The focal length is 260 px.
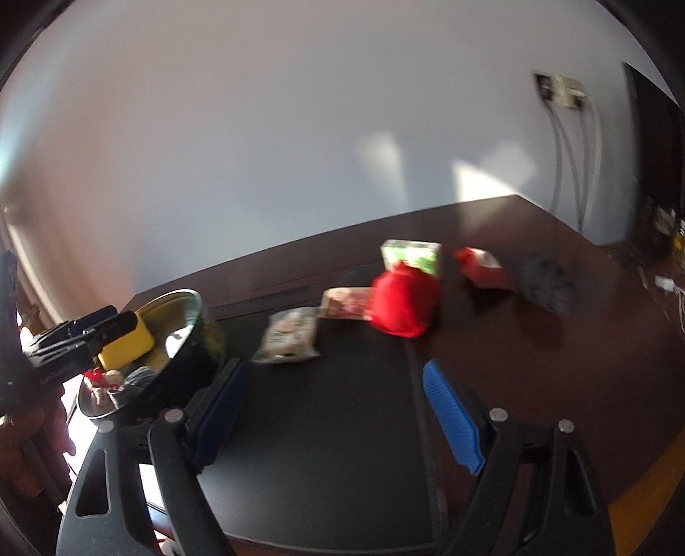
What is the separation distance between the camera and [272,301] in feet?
1.338

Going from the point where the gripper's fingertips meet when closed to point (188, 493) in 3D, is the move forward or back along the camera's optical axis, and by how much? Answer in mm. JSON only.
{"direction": "back", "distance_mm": 88}

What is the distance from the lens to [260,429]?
22.0 centimetres

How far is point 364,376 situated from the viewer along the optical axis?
0.792ft

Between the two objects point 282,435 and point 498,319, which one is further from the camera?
point 498,319

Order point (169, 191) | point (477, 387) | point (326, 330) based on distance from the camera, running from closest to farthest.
point (477, 387)
point (326, 330)
point (169, 191)

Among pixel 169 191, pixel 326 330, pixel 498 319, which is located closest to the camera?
pixel 498 319

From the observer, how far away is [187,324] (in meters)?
0.414

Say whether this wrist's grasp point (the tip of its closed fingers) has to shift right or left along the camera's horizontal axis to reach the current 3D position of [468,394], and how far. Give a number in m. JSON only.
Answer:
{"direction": "right", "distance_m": 0.048}

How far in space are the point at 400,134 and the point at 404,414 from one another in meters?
0.502

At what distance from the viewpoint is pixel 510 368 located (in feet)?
0.622

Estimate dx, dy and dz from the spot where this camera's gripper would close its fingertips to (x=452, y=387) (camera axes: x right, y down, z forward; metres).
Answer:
(0.044, 0.000, -0.041)

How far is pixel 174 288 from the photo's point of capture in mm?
628

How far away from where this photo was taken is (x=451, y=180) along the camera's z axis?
0.497 metres

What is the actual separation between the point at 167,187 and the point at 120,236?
27.5 cm

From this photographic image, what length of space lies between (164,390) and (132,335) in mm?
208

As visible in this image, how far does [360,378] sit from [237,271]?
0.424 meters

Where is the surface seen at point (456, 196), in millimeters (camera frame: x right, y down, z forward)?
(275, -215, 516)

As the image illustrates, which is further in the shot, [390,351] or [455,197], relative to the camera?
[455,197]

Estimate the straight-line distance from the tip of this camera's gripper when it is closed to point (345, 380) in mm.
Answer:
125

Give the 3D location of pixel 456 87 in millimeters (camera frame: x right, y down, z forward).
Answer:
(254, -427, 375)

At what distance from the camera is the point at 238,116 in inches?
17.40

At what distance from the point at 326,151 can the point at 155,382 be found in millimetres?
499

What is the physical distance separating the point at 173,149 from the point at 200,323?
1.563 feet

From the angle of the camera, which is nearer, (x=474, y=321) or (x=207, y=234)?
(x=474, y=321)

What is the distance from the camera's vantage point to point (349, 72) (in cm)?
38.5

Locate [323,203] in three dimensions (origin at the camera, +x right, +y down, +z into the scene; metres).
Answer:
(-0.021, -0.195, 0.553)
